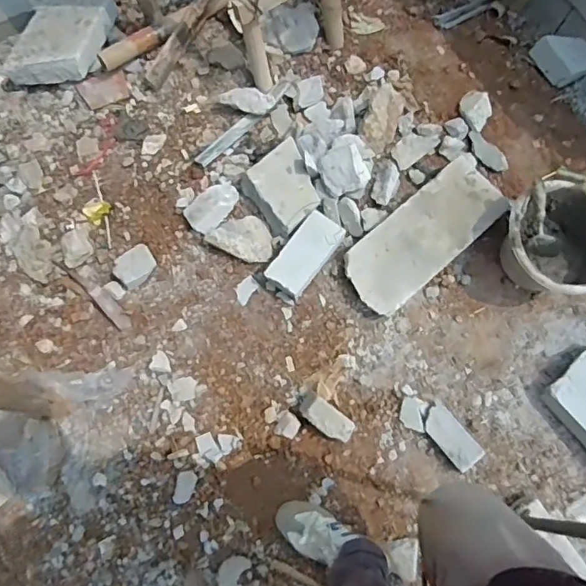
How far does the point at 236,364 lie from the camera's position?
1.36 meters

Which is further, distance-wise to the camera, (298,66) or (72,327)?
(298,66)

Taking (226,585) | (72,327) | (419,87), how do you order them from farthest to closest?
(419,87) > (72,327) > (226,585)

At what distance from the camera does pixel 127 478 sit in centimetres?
131.2

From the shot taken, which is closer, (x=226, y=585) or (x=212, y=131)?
(x=226, y=585)

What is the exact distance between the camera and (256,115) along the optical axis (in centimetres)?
148.5

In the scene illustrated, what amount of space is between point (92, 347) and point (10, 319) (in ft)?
0.81

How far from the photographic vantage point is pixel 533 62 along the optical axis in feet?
5.41

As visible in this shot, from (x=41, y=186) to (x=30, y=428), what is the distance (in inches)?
26.79

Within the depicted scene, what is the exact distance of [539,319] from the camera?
135.1cm

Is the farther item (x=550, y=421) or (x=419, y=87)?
(x=419, y=87)

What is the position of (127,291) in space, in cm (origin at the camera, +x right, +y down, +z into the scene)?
(-45.3, -1.1, 139.6)

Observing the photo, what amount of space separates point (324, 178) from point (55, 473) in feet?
3.42

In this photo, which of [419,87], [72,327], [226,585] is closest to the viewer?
[226,585]

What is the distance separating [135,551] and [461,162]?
1.32m

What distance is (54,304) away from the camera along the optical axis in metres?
1.41

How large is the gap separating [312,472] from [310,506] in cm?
7.6

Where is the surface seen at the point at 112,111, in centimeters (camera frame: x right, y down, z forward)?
(-54.4, -55.5, 150.1)

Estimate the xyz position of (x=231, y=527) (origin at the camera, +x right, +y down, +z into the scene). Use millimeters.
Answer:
(-148, 563, 1272)

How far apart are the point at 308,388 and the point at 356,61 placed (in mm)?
1035

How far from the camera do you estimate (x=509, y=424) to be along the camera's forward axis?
1298mm

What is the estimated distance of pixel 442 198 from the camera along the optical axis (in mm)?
1323

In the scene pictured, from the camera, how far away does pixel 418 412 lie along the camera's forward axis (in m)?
1.30
